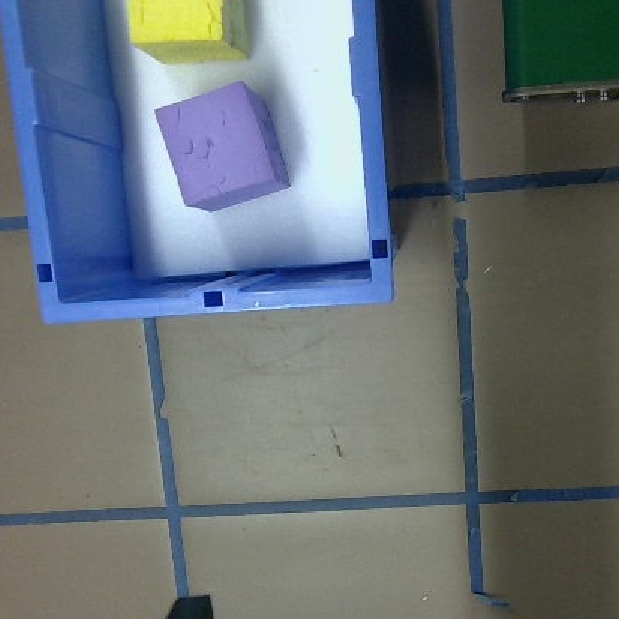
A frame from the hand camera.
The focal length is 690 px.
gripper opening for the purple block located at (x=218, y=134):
2.7 inches.
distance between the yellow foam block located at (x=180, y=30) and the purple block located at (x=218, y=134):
2.5 inches.
